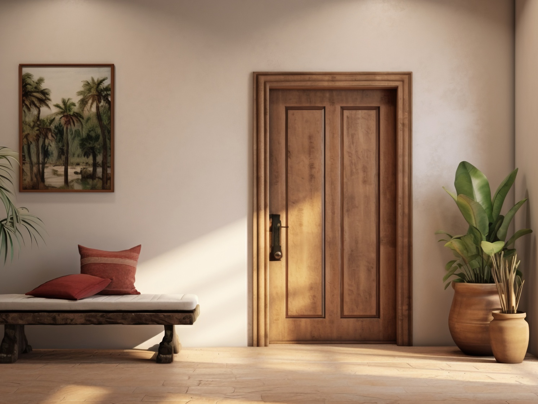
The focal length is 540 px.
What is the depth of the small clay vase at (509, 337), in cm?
396.5
